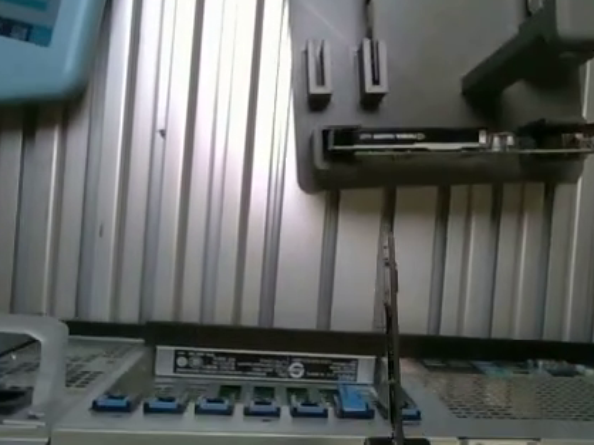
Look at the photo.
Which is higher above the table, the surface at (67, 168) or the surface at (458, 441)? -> The surface at (458, 441)
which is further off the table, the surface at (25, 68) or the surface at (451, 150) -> The surface at (451, 150)
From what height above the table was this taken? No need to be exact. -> 0.38 m
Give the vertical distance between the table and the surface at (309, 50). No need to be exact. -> 0.03 m
